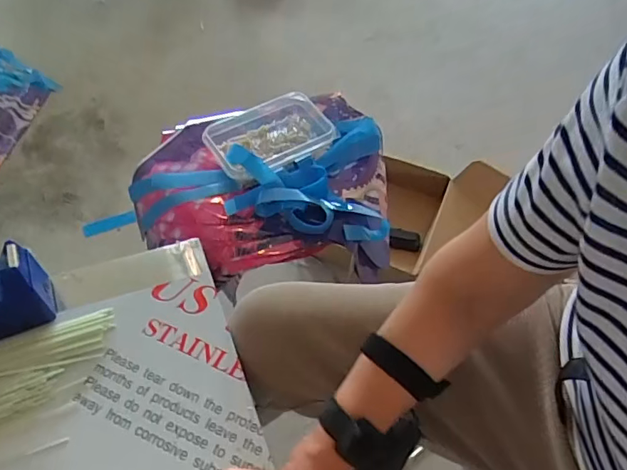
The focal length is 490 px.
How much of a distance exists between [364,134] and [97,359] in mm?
487

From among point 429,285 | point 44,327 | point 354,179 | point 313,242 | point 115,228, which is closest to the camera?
point 429,285

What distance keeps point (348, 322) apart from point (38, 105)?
139.0 centimetres

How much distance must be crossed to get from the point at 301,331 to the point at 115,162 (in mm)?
1075

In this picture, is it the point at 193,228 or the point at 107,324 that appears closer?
the point at 107,324

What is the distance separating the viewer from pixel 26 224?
47.06 inches

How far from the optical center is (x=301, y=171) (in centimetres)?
70.7

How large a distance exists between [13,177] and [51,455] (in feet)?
3.587

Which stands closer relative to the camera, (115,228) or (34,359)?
(34,359)

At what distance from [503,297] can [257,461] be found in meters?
0.285

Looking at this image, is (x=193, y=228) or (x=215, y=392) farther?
(x=193, y=228)

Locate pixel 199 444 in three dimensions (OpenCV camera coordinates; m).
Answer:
(-0.117, 0.214, 0.483)

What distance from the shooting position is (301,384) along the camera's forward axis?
0.533 metres

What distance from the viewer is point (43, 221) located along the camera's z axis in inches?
47.50

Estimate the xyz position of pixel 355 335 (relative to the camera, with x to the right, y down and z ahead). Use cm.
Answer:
(4.1, 10.2, 50.1)

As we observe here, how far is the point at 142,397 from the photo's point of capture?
0.505 meters

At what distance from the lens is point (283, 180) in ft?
2.281

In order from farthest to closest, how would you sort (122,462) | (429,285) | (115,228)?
(115,228)
(122,462)
(429,285)

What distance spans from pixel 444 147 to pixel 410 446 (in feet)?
3.696

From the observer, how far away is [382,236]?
0.739 m

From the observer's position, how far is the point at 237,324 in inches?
21.32

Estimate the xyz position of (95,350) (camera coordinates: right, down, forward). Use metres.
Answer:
(-0.247, 0.131, 0.526)

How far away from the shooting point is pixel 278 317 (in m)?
0.523
